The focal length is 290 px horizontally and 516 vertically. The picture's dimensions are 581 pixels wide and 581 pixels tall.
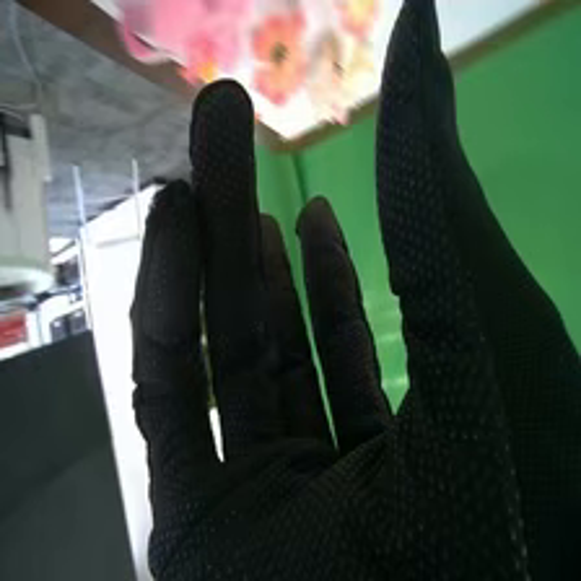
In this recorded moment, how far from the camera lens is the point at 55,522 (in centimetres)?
57.1

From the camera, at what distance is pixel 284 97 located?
21.8 cm

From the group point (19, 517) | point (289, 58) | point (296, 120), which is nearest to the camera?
point (289, 58)

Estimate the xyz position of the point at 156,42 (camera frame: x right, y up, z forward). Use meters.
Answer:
(-0.081, 0.082, 0.172)

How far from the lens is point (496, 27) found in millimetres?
320

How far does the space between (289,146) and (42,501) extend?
60.3 cm

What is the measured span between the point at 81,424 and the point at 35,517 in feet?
0.392

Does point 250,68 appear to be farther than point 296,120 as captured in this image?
No

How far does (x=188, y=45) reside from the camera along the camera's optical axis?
0.593 ft

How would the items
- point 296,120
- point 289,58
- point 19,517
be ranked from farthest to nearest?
1. point 19,517
2. point 296,120
3. point 289,58

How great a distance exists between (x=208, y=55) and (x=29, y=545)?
64.8 centimetres

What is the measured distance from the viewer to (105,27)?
7.09 inches

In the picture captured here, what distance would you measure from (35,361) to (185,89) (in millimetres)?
568

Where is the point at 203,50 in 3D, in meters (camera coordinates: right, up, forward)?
(-0.059, 0.087, 0.190)

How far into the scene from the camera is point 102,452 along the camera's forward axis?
2.189ft

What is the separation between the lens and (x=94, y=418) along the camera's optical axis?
2.177ft

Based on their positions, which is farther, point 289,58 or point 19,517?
point 19,517

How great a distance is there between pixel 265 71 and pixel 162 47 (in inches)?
3.06

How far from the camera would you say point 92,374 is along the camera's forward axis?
672 mm

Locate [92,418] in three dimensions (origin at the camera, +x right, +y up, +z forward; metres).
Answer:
(-0.456, -0.166, 0.658)

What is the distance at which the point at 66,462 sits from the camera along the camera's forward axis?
1.973ft

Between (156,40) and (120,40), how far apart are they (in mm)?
38
